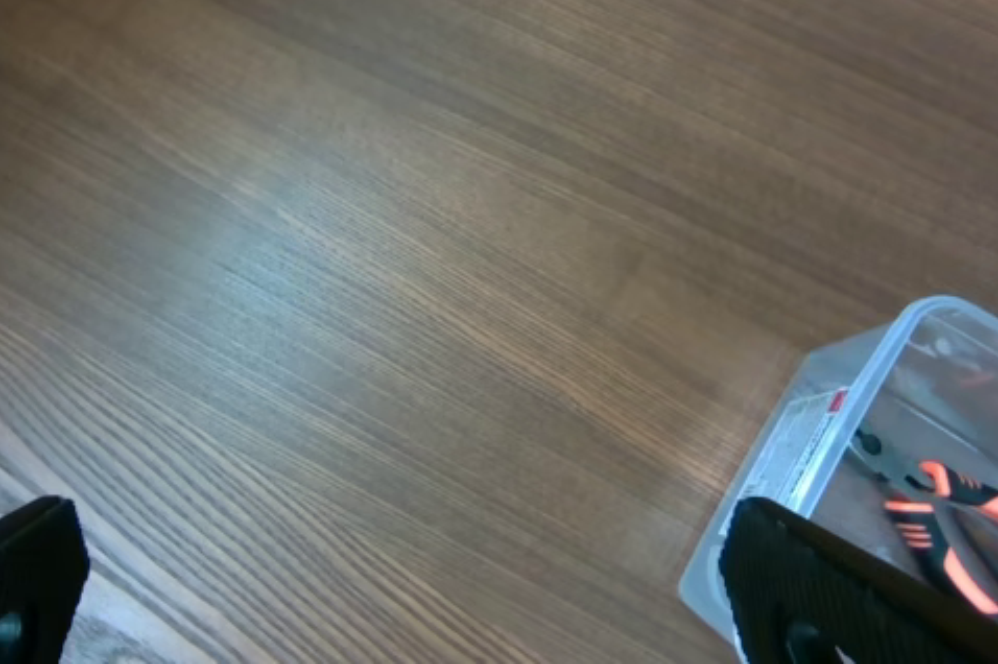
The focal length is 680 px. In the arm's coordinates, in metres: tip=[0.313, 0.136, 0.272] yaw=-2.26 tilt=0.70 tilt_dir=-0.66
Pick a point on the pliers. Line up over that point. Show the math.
Pliers: at (940, 498)
Going straight down, the gripper lands at: (419, 476)
Gap right in the picture ≈ 0.282 m
Gap up in the picture ≈ -0.011 m
Picture right, in the arm's axes = (cos(yaw), sin(yaw)) = (cos(-2.26), sin(-2.26)) = (-0.636, -0.772)
Picture up, in the arm's axes = (-sin(yaw), cos(yaw)) = (0.772, -0.636)
Move = gap right × picture right + gap up × picture up = 0.282 × (-0.636, -0.772) + (-0.011) × (0.772, -0.636) = (-0.188, -0.211) m
Target = tip + move = (0.313, 0.136) + (-0.188, -0.211) = (0.125, -0.075) m
Length of the move = √((-0.188)² + (-0.211)²) = 0.283 m
Already lined up (within 0.02 m)? 0.283 ≥ 0.02, so no
